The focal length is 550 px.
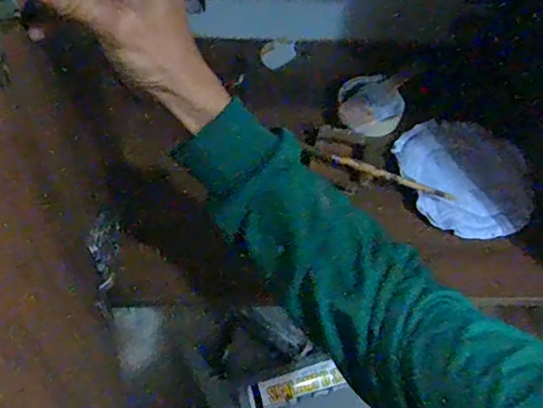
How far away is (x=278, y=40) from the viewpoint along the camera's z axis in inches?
31.39

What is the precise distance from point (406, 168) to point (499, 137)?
114 millimetres

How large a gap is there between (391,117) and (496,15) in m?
0.198

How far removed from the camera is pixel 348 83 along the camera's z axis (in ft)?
2.381

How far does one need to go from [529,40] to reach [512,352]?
12.93 inches

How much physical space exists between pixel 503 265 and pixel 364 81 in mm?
286

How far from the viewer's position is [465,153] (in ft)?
2.304

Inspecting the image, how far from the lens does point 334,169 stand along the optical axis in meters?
0.658

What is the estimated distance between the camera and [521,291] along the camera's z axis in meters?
0.635

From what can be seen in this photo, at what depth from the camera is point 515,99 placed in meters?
0.601

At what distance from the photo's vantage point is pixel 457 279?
657 mm

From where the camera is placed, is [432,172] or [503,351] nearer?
[503,351]

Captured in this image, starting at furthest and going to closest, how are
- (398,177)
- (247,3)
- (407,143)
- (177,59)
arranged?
(247,3) → (407,143) → (398,177) → (177,59)

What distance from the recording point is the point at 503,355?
356 millimetres

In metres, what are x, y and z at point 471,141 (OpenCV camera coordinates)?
(0.254, -0.080, 0.695)

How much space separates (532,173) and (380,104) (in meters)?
0.201

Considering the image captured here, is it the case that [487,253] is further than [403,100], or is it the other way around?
[403,100]

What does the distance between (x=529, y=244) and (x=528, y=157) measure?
10.1cm

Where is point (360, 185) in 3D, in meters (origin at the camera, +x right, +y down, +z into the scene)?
(0.107, -0.023, 0.656)

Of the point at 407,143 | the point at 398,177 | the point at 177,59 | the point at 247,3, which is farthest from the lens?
the point at 247,3

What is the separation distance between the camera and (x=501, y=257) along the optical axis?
64.2cm

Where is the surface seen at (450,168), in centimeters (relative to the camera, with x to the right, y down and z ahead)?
(22.6, -4.5, 69.2)

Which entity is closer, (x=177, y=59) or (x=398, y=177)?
(x=177, y=59)
